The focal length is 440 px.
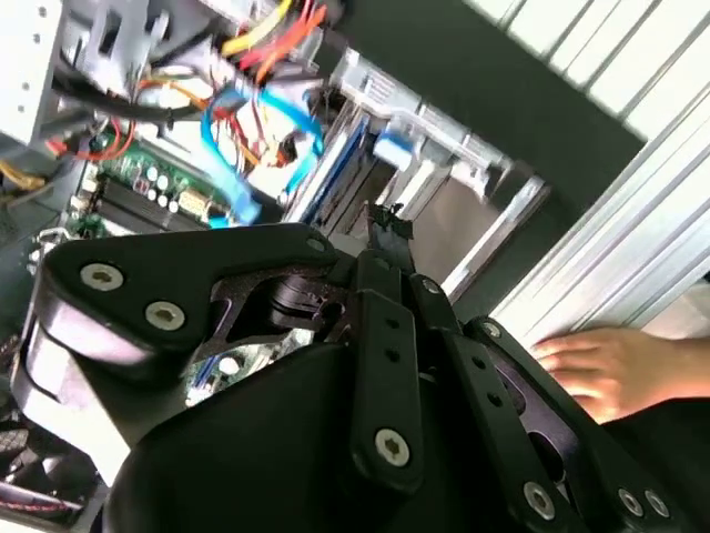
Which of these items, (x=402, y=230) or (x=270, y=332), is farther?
(x=402, y=230)

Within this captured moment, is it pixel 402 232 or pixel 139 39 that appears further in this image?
pixel 139 39

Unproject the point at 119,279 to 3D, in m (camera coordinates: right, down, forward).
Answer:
(-0.039, 0.002, 0.072)

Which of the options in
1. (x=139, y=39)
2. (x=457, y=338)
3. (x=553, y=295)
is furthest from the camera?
(x=553, y=295)

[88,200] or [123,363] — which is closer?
[123,363]

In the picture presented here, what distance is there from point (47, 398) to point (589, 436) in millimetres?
105

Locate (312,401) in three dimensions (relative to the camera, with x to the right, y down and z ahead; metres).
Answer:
(-0.007, 0.023, 0.075)

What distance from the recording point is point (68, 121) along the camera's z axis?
0.28 m

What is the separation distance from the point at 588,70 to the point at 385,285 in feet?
0.99

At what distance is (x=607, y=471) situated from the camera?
8.6cm

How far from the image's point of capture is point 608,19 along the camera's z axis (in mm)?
303

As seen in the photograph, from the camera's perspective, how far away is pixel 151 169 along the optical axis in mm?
336

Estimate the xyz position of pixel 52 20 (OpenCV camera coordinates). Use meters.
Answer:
(-0.113, -0.091, 0.163)

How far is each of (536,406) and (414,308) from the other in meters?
0.04

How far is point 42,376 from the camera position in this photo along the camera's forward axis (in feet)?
0.23

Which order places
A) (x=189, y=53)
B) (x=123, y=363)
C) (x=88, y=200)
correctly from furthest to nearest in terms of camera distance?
1. (x=88, y=200)
2. (x=189, y=53)
3. (x=123, y=363)

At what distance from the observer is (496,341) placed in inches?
4.54

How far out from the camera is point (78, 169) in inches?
13.77

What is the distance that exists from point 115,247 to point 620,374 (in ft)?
1.47

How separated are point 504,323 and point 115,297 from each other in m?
0.41

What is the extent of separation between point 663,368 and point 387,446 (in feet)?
1.48

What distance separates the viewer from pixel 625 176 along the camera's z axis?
35.7cm

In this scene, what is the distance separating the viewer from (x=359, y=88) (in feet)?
0.56
